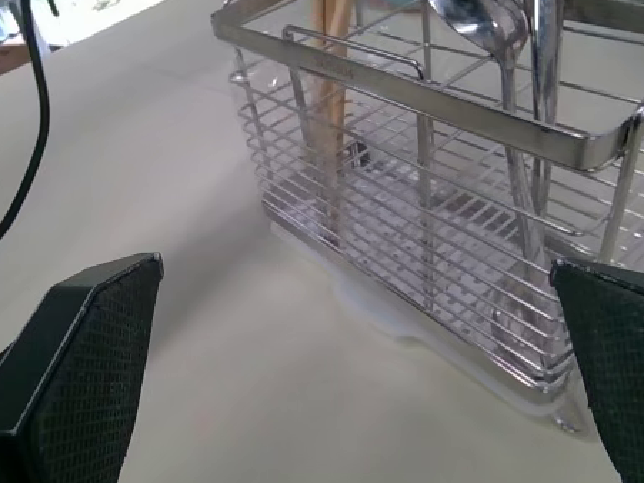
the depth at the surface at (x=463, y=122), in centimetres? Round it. 19
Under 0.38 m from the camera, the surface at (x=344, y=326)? Yes.
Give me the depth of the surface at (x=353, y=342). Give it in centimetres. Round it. 28
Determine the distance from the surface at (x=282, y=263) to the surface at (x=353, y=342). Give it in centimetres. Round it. 7
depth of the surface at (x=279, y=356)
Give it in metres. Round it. 0.28
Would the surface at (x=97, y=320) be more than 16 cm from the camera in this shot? No.
